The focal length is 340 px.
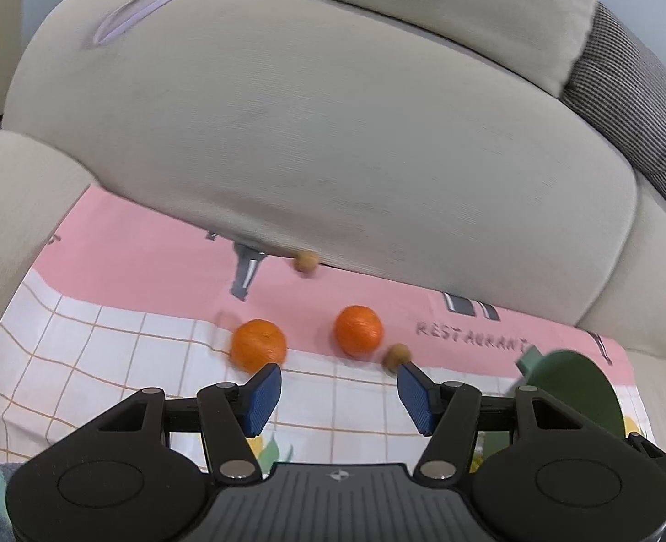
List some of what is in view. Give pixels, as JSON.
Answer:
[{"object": "brown fruit", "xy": [397, 356]}]

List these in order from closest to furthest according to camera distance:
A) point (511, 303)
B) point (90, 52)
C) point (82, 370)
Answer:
point (82, 370) → point (90, 52) → point (511, 303)

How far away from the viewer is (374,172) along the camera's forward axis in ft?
1.137

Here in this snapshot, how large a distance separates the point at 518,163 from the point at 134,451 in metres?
0.422

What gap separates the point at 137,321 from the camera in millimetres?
261

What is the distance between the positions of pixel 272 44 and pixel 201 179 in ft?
0.536

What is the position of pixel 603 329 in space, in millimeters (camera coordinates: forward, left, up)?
(482, -505, -101)

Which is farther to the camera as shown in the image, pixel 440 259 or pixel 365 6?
pixel 440 259

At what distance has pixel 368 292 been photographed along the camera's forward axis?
38.2cm

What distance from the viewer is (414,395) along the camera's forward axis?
111 mm

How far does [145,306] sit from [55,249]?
0.130m

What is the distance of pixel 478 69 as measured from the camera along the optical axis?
0.306 meters

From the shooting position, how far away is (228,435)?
7.2cm

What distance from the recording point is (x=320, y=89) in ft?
1.007

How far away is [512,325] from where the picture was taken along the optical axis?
40.9 centimetres

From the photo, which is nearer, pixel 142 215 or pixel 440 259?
pixel 142 215

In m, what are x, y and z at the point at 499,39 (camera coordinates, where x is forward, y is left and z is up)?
(0.298, -0.194, 0.277)

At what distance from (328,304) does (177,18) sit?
1.184 feet
